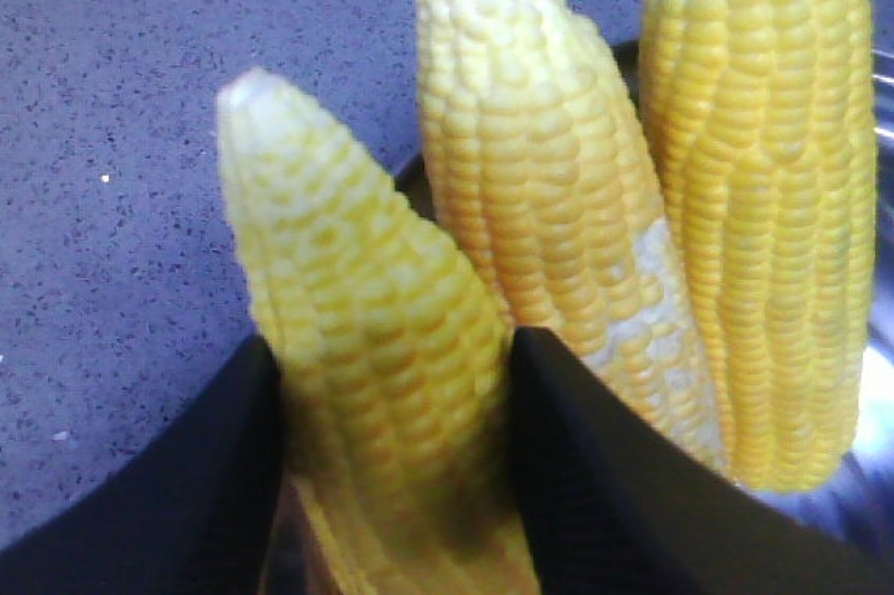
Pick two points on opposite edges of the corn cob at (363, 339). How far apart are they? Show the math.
Real span ≈ 3.4 cm
Edges: (279, 359), (497, 308)
Apparent span = √((497 - 279)² + (359 - 308)²) = 224 px
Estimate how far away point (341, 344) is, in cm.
10.7
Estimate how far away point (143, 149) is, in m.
0.31
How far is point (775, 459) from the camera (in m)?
0.19
